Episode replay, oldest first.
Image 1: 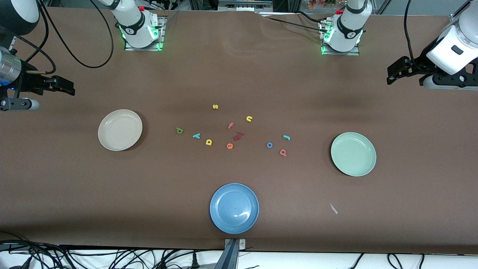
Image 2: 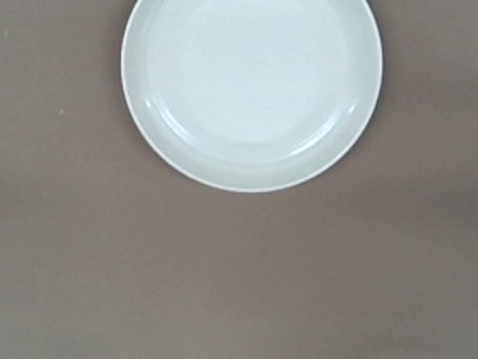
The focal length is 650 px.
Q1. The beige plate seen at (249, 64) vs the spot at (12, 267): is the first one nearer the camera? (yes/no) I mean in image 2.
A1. yes

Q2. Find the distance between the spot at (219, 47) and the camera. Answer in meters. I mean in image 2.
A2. 0.504

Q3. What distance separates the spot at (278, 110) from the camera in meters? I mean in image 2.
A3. 0.522

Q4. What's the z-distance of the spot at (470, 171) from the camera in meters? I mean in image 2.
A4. 0.539

